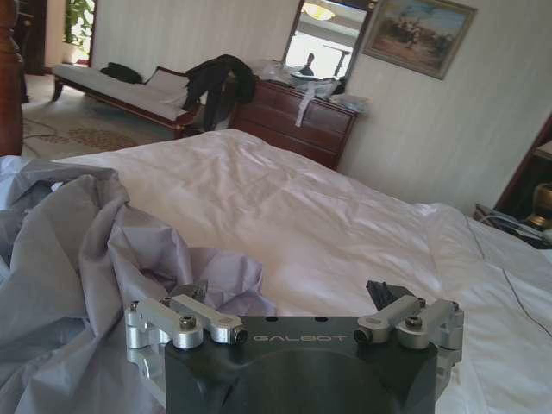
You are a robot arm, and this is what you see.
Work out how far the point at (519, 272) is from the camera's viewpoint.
102.1 centimeters

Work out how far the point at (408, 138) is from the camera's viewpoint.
341.7 centimeters

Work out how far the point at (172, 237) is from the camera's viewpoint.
55.6 centimeters

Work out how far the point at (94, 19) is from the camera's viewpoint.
404.1 centimeters

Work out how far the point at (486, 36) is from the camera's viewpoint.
299.3 centimeters

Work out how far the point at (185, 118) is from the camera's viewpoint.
321.9 centimeters

